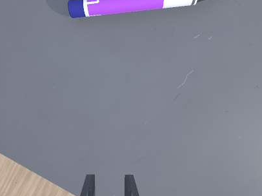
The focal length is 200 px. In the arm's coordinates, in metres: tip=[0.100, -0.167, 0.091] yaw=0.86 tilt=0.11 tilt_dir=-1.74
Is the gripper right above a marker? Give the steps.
Marker: at (143, 0)
Spot straight below the gripper: (117, 147)
Error right in the picture ≈ 0.022 m
Error up in the picture ≈ 0.130 m
Picture right, in the arm's axes = (cos(yaw), sin(yaw)) = (cos(0.86), sin(0.86)) = (0.652, 0.758)
Picture up, in the arm's axes = (-sin(yaw), cos(yaw)) = (-0.758, 0.652)
Move = error right × picture right + error up × picture up = 0.022 × (0.652, 0.758) + 0.130 × (-0.758, 0.652) = (-0.084, 0.101) m
New position = tip + move = (0.100, -0.167) + (-0.084, 0.101) = (0.016, -0.066) m
Distance to move = √((-0.084)² + 0.101²) = 0.131 m
Lined up (within 0.02 m)? 0.131 ≥ 0.02, so no
